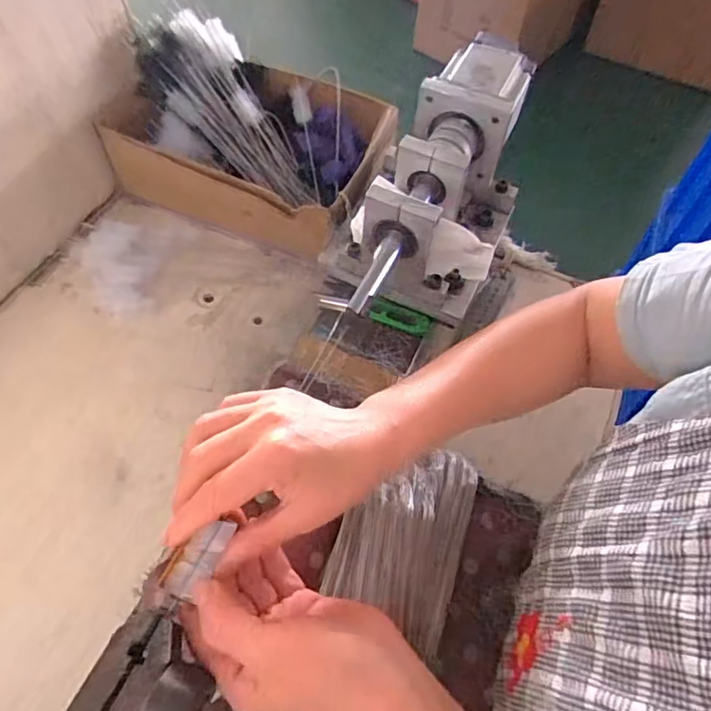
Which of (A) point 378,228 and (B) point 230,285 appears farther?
(B) point 230,285

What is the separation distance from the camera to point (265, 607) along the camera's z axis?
32.3 centimetres

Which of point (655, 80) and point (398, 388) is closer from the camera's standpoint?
point (398, 388)

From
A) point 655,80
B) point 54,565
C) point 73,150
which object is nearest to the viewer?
point 54,565

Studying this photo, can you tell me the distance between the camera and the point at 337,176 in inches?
24.73

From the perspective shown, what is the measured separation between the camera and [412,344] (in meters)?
0.526

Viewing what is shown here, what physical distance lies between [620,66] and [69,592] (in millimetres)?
2384

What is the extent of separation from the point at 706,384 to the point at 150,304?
0.504 metres

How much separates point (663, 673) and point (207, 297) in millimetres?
508

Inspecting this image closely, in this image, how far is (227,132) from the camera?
24.33 inches

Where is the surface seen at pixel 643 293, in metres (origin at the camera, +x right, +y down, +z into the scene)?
(0.176, -0.038, 0.335)

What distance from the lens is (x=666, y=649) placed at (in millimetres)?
224

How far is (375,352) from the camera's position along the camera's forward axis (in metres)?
0.520

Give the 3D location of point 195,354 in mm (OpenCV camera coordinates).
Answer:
(-162, -1, 565)

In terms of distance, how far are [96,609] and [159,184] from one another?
1.409ft

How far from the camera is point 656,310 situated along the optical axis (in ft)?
1.046

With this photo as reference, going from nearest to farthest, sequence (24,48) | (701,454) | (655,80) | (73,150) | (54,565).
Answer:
(701,454) → (54,565) → (24,48) → (73,150) → (655,80)

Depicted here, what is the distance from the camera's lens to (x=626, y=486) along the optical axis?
11.39 inches

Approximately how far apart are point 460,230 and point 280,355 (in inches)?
8.49

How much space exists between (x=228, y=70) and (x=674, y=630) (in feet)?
2.173

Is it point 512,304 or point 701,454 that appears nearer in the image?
point 701,454

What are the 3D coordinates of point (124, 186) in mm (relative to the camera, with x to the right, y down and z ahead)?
(-272, -199, 655)

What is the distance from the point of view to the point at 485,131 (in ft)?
1.660
